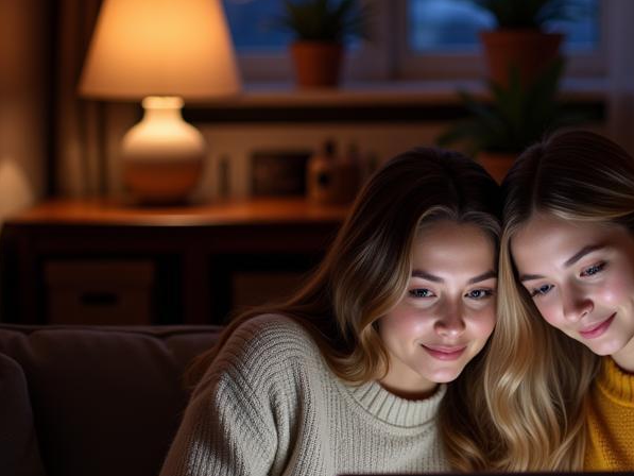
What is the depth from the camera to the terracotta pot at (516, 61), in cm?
421.1
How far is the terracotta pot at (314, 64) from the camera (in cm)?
428.1
